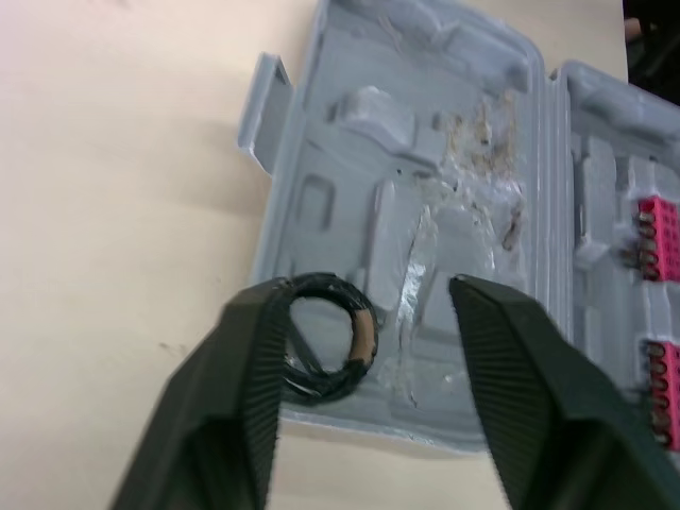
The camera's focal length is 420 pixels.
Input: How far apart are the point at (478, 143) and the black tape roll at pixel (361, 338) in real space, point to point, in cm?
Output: 11.7 cm
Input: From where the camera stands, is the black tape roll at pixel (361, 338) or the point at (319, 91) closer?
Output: the black tape roll at pixel (361, 338)
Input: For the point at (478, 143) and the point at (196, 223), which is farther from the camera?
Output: the point at (478, 143)
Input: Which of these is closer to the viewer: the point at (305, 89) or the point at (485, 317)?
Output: the point at (485, 317)
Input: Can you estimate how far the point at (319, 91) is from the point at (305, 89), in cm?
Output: 1.3 cm
